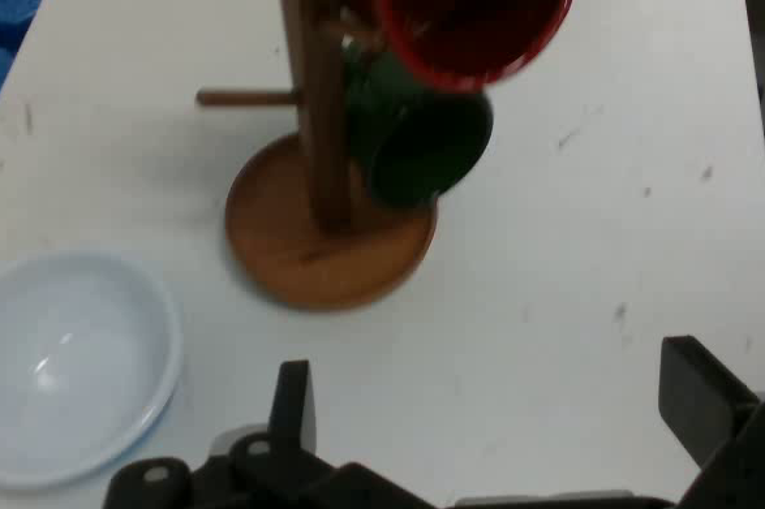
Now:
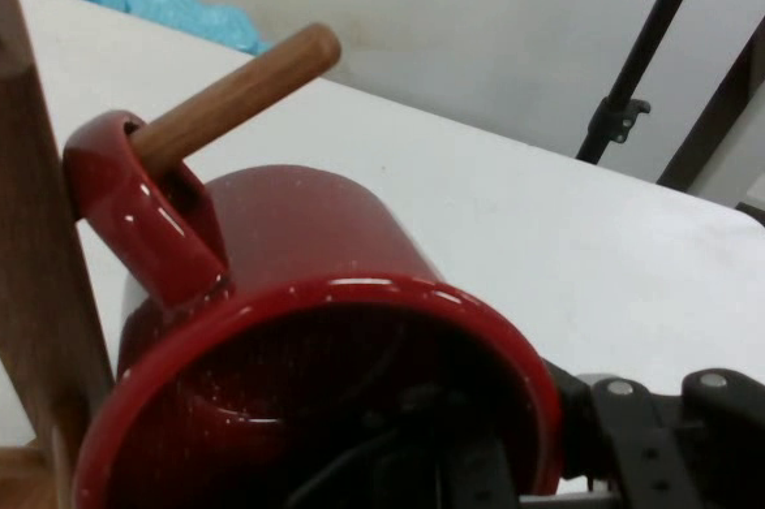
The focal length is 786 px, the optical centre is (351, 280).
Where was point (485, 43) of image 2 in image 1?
out of view
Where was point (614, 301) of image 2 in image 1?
[616, 3]
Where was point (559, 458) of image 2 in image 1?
out of view
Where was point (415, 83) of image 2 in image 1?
out of view
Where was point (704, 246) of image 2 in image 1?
out of view
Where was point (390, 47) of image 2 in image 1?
out of view
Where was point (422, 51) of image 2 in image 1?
out of view
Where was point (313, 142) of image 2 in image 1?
out of view
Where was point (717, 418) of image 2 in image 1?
out of view
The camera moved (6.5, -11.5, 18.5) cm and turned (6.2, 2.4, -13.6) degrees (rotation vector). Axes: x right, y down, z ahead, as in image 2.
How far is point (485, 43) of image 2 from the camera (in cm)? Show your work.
In image 1: out of view, so can't triangulate
Depth by eye ≈ 99.4 cm
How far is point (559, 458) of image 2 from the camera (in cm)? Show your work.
In image 1: out of view, so can't triangulate
Depth by eye ≈ 15.8 cm
